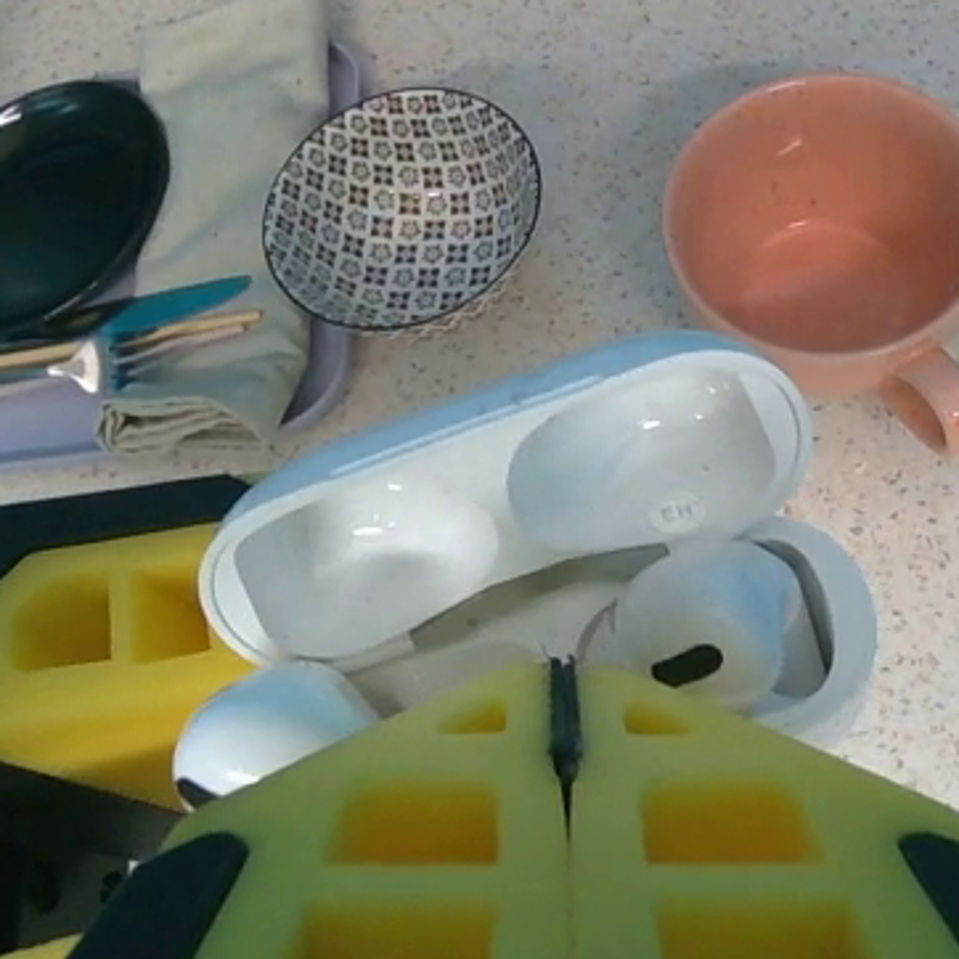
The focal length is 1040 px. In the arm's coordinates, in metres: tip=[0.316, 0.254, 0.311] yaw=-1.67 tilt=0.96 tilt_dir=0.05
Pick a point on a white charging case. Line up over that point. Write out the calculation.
White charging case: at (584, 464)
Spot straight below the gripper: (749, 847)
Error right in the image ≈ 0.003 m
Error up in the image ≈ 0.023 m
Image right, in the arm's axes = (cos(yaw), sin(yaw)) = (cos(-1.67), sin(-1.67)) = (-0.099, -0.995)
Image up, in the arm's axes = (-sin(yaw), cos(yaw)) = (0.995, -0.099)
Move = error right × image right + error up × image up = 0.003 × (-0.099, -0.995) + 0.023 × (0.995, -0.099) = (0.023, -0.005) m
Target = tip + move = (0.316, 0.254) + (0.023, -0.005) = (0.339, 0.249) m
Length of the move = √(0.023² + (-0.005)²) = 0.024 m
Lined up before moving (within 0.02 m)? 0.024 ≥ 0.02, so no
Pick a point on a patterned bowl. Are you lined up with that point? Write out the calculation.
Patterned bowl: at (401, 213)
Spot straight below the gripper: (749, 847)
Error right in the image ≈ -0.134 m
Error up in the image ≈ 0.263 m
Image right, in the arm's axes = (cos(yaw), sin(yaw)) = (cos(-1.67), sin(-1.67)) = (-0.099, -0.995)
Image up, in the arm's axes = (-sin(yaw), cos(yaw)) = (0.995, -0.099)
Move = error right × image right + error up × image up = -0.134 × (-0.099, -0.995) + 0.263 × (0.995, -0.099) = (0.275, 0.107) m
Target = tip + move = (0.316, 0.254) + (0.275, 0.107) = (0.591, 0.361) m
Length of the move = √(0.275² + 0.107²) = 0.295 m
Lined up (within 0.02 m)? 0.295 ≥ 0.02, so no
